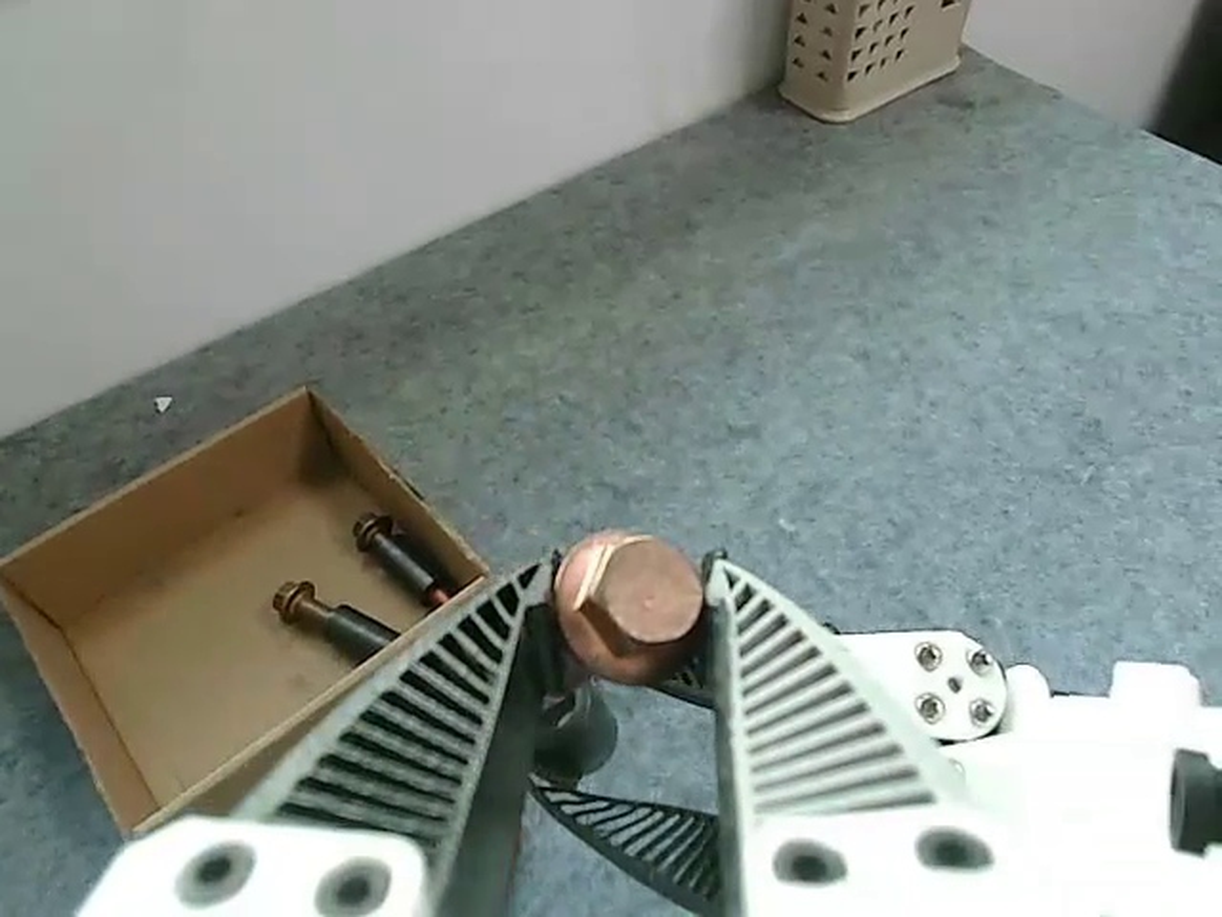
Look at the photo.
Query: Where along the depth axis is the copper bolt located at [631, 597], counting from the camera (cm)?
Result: In this image, the depth of the copper bolt located at [631, 597] is roughly 11.5 centimetres.
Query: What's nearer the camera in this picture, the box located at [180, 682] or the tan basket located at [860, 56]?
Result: For the box located at [180, 682] versus the tan basket located at [860, 56], closer to the camera is the box.
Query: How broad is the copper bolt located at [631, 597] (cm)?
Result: The copper bolt located at [631, 597] measures 2.0 centimetres across.
